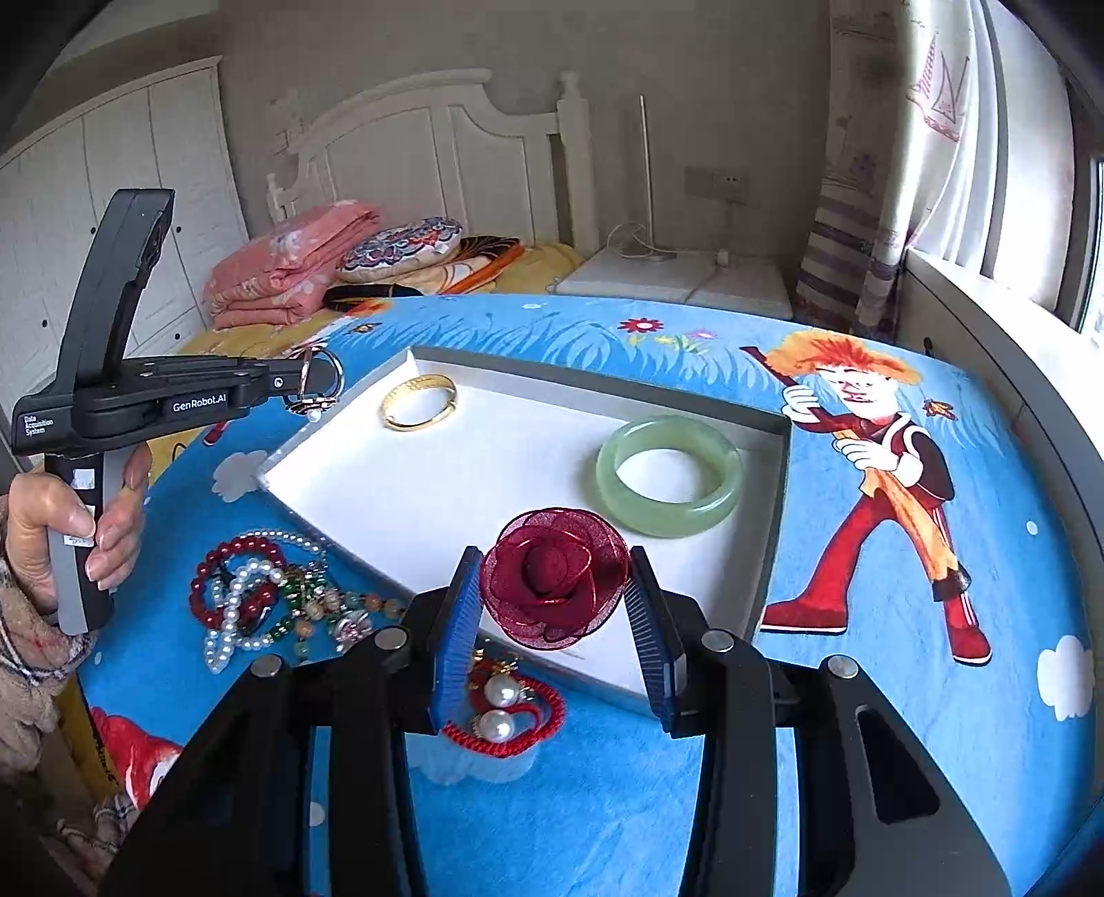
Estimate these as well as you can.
(1) Kindly provide the distance between the tray near 400,502 and the red rose brooch near 553,574. Reply in plain English.
Solution: Somewhere around 15.7 cm.
(2) How wide must the gripper open to fit around the red rose brooch? Reply in plain English.
Solution: Somewhere near 3.7 cm.
(3) Find the distance between the tray and the camera. Reply in plain English.
Solution: It's 23.9 cm away.
